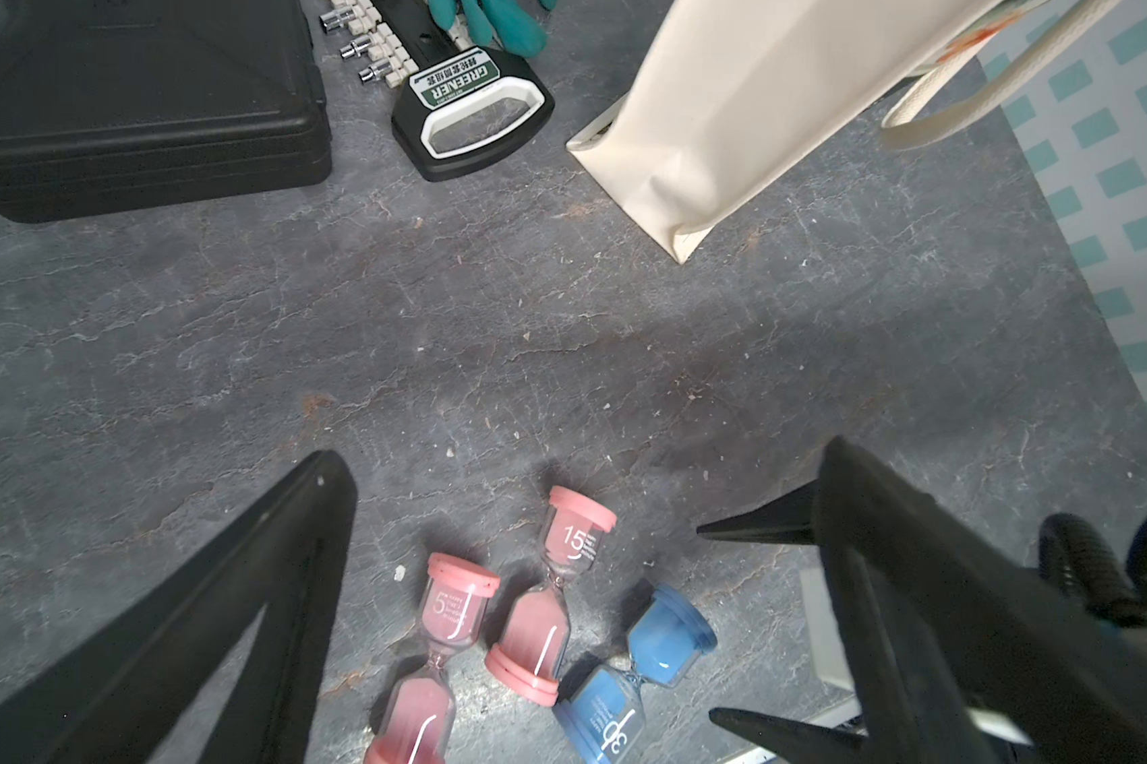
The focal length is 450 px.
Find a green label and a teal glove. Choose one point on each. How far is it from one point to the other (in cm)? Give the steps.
Green label: pixel (469, 71), depth ~ 35.1 cm
Teal glove: pixel (483, 4), depth ~ 36.9 cm
Offset across the image ~ 6.3 cm
Depth offset = 36.9 - 35.1 = 1.8 cm
Straight-line distance = sqrt(offset across the image**2 + depth offset**2) = sqrt(6.3**2 + 1.8**2) = 6.6 cm
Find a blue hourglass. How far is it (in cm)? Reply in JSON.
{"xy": [671, 636], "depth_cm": 27.1}
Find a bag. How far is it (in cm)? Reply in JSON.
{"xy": [833, 24], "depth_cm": 21.1}
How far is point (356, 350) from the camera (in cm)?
32.8
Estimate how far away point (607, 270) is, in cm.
37.3
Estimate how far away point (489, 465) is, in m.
0.33
